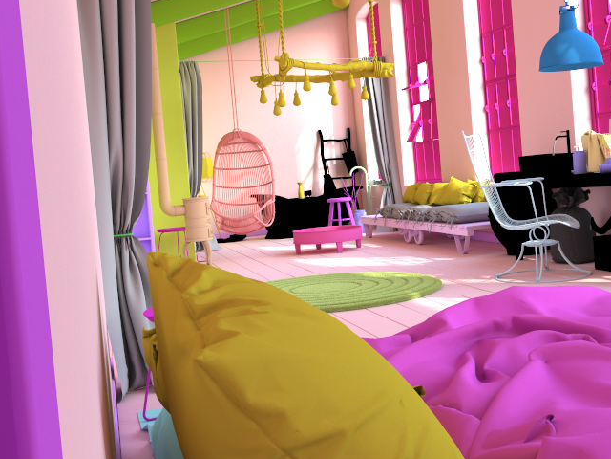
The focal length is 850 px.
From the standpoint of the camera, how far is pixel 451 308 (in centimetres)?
300

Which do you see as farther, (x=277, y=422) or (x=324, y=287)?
(x=324, y=287)

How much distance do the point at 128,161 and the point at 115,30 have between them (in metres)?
0.66

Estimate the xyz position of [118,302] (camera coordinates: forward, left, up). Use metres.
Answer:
(4.35, 0.94, -0.37)

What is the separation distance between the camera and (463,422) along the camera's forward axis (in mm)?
1999

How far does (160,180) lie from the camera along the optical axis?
9614mm

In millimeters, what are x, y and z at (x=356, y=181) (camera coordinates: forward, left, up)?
(15050, -912, 861)

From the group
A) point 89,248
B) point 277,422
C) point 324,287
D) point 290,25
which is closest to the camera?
point 277,422

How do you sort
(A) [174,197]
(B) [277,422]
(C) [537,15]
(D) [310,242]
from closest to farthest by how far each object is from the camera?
(B) [277,422] → (C) [537,15] → (D) [310,242] → (A) [174,197]

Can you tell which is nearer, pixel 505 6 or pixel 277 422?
pixel 277 422

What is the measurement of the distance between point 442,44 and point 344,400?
33.3 ft

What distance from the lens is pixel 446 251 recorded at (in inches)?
374

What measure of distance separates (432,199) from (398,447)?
9185 mm

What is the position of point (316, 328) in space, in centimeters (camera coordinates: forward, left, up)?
(145, -2, -17)

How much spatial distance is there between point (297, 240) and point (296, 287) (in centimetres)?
340

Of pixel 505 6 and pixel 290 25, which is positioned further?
pixel 290 25

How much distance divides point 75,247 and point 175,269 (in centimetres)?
118

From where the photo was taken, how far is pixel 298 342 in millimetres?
1330

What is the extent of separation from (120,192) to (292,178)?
10.5m

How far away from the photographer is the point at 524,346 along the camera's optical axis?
2581 millimetres

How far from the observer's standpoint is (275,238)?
13.5 meters

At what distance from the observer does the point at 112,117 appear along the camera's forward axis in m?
4.29

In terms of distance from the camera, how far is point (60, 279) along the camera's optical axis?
1.53ft
